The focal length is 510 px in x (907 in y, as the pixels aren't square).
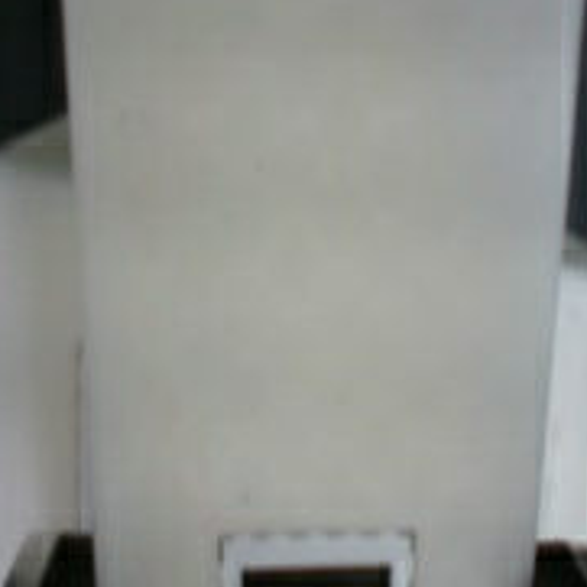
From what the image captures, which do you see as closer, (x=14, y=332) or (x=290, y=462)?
(x=290, y=462)

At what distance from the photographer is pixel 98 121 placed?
0.06 m

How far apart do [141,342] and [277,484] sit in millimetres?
20

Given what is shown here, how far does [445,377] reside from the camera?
0.219 ft

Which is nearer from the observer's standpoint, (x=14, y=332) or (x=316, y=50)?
(x=316, y=50)

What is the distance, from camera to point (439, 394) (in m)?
0.07

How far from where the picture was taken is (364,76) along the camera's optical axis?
0.06m

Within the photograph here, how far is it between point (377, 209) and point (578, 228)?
0.21m

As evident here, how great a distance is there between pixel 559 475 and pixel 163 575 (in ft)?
0.26

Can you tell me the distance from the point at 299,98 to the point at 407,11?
0.045 feet

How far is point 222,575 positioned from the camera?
0.225 feet

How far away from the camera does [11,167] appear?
99mm

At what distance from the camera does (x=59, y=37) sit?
0.698 ft

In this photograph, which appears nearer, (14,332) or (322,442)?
(322,442)

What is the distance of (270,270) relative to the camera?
0.06 m

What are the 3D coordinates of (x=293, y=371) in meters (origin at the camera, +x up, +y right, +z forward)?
(-0.006, 0.000, 0.066)

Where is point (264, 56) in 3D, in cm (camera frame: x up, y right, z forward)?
(1.6, -0.3, 6.0)

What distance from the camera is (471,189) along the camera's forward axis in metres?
0.06

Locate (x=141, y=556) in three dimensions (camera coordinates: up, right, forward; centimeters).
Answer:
(-2.0, -2.0, 6.8)

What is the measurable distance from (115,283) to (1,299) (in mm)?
54
